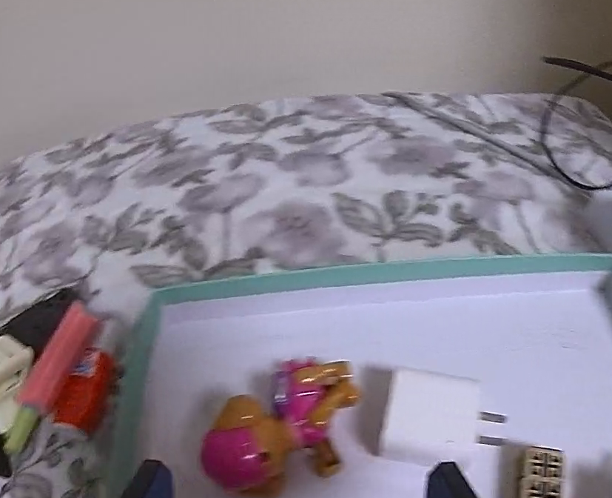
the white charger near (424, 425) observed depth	7.1 in
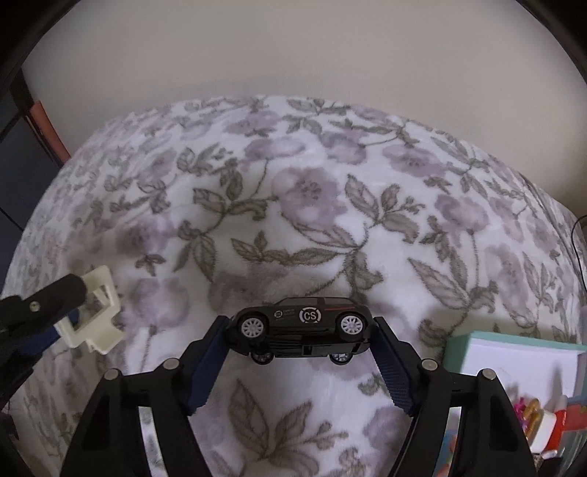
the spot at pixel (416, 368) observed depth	2.7 in
